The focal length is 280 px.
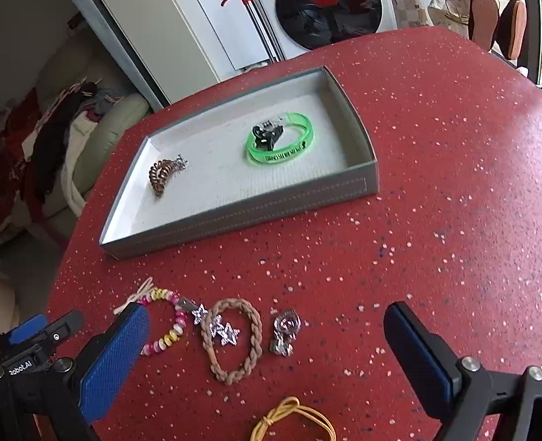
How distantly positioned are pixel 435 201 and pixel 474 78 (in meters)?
0.242

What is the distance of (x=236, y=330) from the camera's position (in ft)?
0.626

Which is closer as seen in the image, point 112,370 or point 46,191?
point 112,370

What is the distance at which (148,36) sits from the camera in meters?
0.860

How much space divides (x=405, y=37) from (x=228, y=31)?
1.053 meters

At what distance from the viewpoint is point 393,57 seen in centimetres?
35.7

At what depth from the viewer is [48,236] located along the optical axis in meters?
1.111

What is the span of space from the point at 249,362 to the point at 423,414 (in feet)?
0.389

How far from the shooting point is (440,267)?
6.51 inches

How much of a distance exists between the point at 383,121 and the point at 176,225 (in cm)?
23.9

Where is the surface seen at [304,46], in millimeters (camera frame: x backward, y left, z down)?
(-1155, -165, -843)

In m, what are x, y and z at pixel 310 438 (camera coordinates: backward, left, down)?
(-0.130, -0.025, 0.133)

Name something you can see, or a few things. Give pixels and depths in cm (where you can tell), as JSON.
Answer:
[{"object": "grey tray", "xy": [246, 216], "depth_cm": 23.7}, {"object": "brown coil hair tie", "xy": [160, 175]}, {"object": "pink-yellow coil bracelet", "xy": [169, 324]}, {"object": "brown braided band", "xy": [232, 340]}, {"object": "green bangle", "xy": [279, 142]}]

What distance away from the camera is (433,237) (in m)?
0.180

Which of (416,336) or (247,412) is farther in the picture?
(247,412)

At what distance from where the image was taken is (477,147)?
207 mm

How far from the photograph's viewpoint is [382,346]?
5.98 inches

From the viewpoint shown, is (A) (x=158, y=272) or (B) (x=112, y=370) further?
(A) (x=158, y=272)
